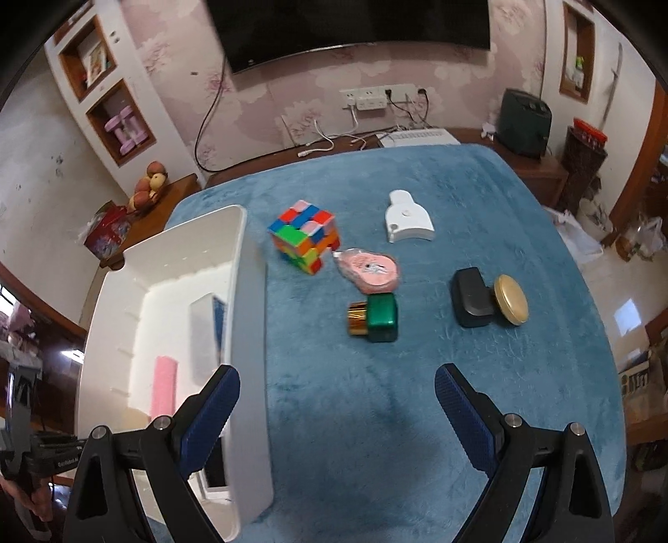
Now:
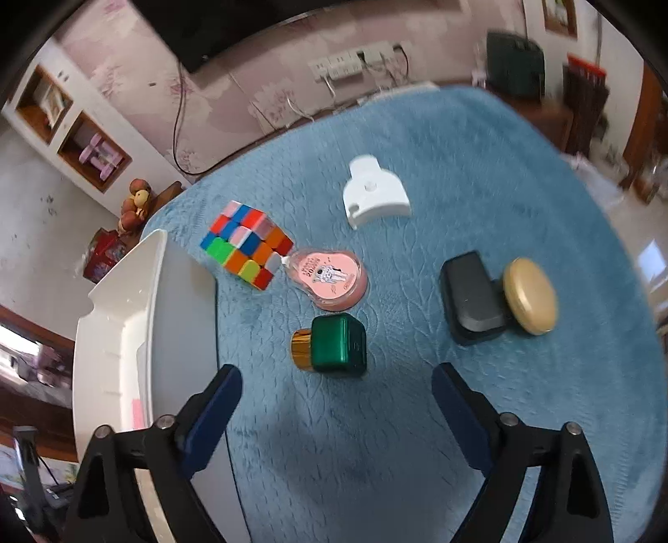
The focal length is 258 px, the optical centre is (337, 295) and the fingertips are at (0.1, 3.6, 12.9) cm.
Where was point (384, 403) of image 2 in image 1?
[409, 363]
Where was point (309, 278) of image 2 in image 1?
[359, 269]
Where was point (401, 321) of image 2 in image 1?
[422, 308]
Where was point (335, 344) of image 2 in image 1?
[386, 312]
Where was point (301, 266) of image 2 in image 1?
[352, 260]
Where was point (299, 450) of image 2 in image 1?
[337, 400]
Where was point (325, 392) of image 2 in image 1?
[364, 353]
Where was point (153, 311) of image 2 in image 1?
[236, 270]
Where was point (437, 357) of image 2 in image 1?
[446, 334]
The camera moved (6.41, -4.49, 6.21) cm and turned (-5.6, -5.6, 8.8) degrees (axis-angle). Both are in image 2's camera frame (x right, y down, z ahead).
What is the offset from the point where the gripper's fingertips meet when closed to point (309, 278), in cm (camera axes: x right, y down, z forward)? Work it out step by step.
In image 1: (359, 269)
Lens distortion: small
Corrected for the turn = (359, 269) rotated by (5.6, 5.6, -8.8) degrees = (379, 238)
Shift in x = 379 − 309 = 70 px
Pixels from centre = 379 − 337 = 42 px
Depth = (focal length × move right − pixels from centre × move ahead) ÷ shift = (258 × 6.41 − 42 × 6.21) ÷ 70 = (1653.78 − 260.82) ÷ 70 = 1392.96 ÷ 70 = 19.9 cm
Right of the camera = (x − centre x) × depth ÷ focal length = (309 − 337) × 19.9 ÷ 258 = -2.2 cm
Down from the camera = (y − centre y) × depth ÷ focal length = (278 − 295) × 19.9 ÷ 258 = -1.3 cm
Offset = (right, down, depth) − fingertips = (-2.2, -1.3, 19.9) − (0.1, 3.6, 12.9) = (-2.3, -4.9, 7.0) cm
Would closing now pinch that exact spot? no
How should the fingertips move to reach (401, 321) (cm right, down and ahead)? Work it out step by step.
In image 1: (422, 308)
Lens distortion: small
Corrected for the turn = (422, 308) rotated by (5.6, 5.6, -8.8) degrees = (450, 267)
Shift in y = 267 − 321 = -54 px
Pixels from centre = 267 − 295 = -28 px
Depth = (focal length × move down − pixels from centre × move ahead) ÷ shift = (258 × (-4.49) − (-28) × 6.21) ÷ (-54) = (-1158.42 − (-173.88)) ÷ (-54) = -984.54 ÷ (-54) = 18.2 cm
Right of the camera = (x − centre x) × depth ÷ focal length = (401 − 337) × 18.2 ÷ 258 = 4.5 cm
Down from the camera = (y − centre y) × depth ÷ focal length = (321 − 295) × 18.2 ÷ 258 = 1.8 cm
Offset = (right, down, depth) − fingertips = (4.5, 1.8, 18.2) − (0.1, 3.6, 12.9) = (4.4, -1.8, 5.3) cm
Would closing now pinch that exact spot? no
